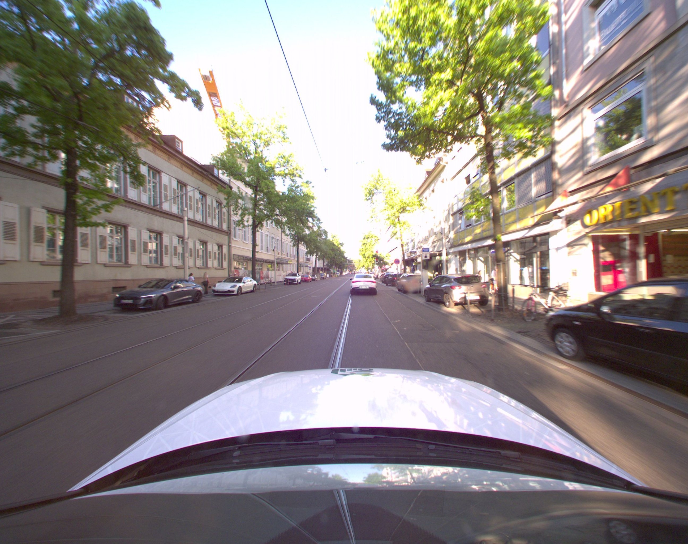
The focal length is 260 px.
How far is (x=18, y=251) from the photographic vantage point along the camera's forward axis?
35.7 ft

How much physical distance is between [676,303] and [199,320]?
435 inches

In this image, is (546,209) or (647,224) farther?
(546,209)

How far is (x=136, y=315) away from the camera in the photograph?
10.6 meters

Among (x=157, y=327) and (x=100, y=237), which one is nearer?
(x=157, y=327)

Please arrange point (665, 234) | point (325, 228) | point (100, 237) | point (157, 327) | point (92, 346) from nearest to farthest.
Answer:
point (92, 346), point (157, 327), point (665, 234), point (100, 237), point (325, 228)

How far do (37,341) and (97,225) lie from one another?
5.03 meters

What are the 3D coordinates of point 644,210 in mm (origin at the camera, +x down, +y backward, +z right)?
(-1774, -7704, 8834)

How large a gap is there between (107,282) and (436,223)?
88.4 feet

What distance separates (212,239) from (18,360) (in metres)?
22.5

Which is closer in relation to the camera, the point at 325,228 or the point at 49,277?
the point at 49,277

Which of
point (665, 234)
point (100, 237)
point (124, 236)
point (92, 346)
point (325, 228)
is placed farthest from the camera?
point (325, 228)

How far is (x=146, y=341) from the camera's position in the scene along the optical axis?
628 centimetres

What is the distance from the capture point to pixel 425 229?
31.8 metres

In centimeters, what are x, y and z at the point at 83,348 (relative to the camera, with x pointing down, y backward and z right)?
(171, -569, -587)

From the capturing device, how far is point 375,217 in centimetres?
2706

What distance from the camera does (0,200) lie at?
34.2 ft

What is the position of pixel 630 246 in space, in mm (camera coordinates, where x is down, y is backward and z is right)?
(-878, -9773, 10691)

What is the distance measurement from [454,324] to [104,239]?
18746mm

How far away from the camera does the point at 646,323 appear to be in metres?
3.31

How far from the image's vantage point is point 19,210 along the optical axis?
10955mm

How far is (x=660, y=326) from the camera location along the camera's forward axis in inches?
122

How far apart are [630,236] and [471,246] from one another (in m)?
9.11
